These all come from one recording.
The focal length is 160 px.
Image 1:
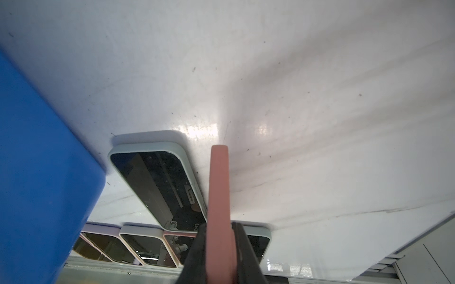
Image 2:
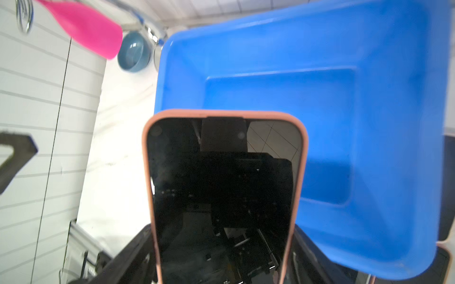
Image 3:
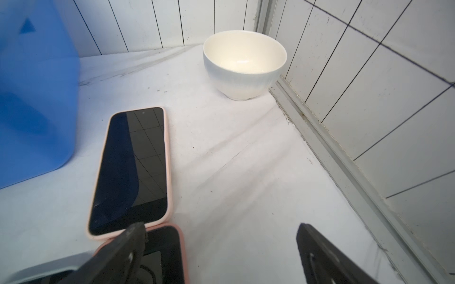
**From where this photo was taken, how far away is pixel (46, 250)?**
~13.7cm

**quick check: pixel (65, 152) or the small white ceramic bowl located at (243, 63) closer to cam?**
pixel (65, 152)

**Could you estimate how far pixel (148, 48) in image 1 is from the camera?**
~9.4cm

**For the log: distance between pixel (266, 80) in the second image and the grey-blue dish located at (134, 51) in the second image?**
~45.2cm

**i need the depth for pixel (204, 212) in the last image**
~16.1cm

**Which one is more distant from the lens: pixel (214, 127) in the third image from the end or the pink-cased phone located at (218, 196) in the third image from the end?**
pixel (214, 127) in the third image from the end

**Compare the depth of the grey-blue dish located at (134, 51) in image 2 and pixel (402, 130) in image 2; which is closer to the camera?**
pixel (402, 130) in image 2

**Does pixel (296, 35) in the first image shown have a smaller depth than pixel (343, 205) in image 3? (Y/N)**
Y

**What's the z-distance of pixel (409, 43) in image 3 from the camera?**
~18.1cm

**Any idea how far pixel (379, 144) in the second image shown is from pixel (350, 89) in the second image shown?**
~11.3cm

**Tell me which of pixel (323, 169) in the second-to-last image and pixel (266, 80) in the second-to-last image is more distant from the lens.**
pixel (266, 80) in the second-to-last image

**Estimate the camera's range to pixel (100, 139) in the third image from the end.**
~14.5cm

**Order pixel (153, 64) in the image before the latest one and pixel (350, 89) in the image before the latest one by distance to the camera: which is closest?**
pixel (350, 89) in the image before the latest one

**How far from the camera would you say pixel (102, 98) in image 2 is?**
~60.5cm

